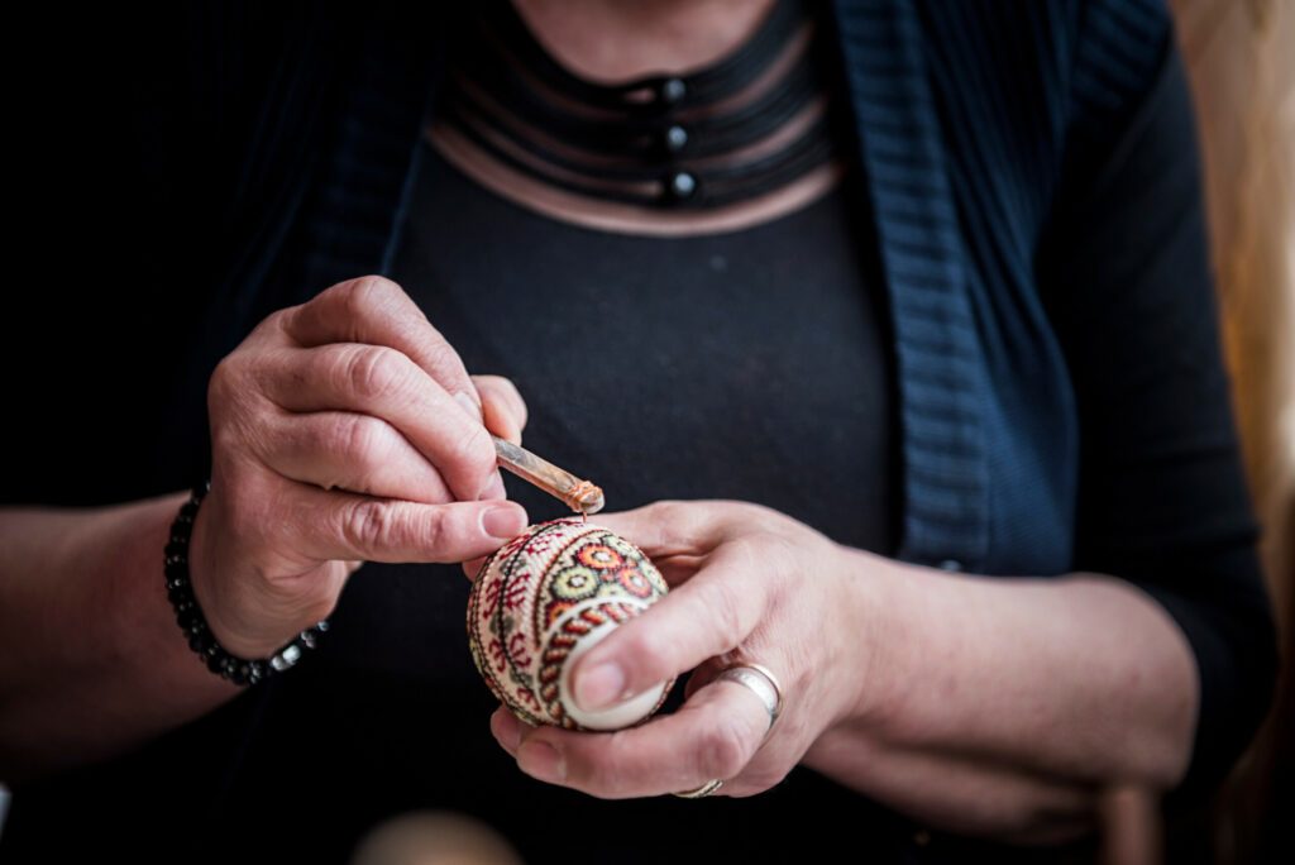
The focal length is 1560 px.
Seen from the camera, the silver ring near (758, 688) lies at a depth of 14 inches.
From the look of it, the decorated egg is 14 inches from the camera.
Going straight from the beaded bracelet near (199, 620) to the decorated egg near (558, 617) covers 4 inches.
